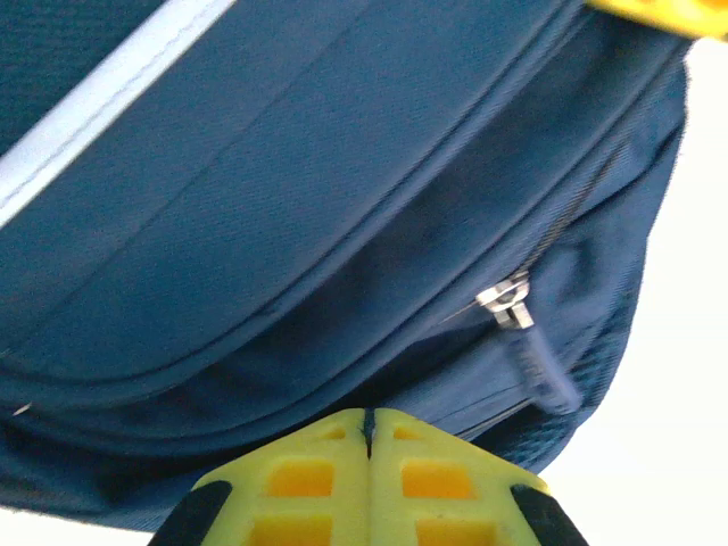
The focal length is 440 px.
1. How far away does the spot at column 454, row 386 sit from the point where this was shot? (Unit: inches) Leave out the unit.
4.7
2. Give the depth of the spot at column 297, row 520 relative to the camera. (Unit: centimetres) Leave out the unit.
5.8
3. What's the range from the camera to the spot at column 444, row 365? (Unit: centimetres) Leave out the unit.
12.0
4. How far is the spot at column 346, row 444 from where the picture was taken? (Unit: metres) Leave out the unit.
0.075
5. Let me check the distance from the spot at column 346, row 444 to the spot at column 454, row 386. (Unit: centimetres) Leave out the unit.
5.3
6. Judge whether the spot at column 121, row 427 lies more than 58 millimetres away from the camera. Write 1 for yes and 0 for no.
1
